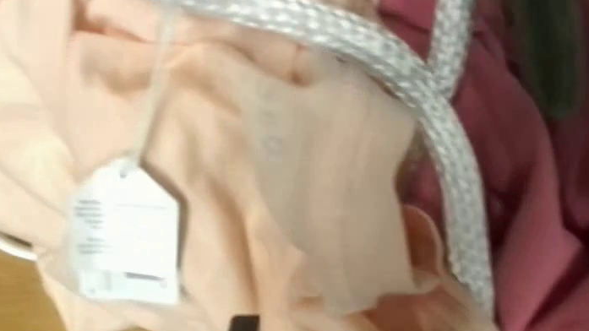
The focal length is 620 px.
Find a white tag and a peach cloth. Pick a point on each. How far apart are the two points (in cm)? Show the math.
White tag: at (123, 212), depth ≈ 19.7 cm
Peach cloth: at (285, 136), depth ≈ 18.5 cm
Offset in the image plane ≈ 5.6 cm
Depth offset = 19.7 - 18.5 = 1.2 cm
Distance = √(offset in the image plane² + depth offset²) = √(5.6² + 1.2²) = 5.7 cm
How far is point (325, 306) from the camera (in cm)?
19.8
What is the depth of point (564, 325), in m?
0.213
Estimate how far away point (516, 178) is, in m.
0.214
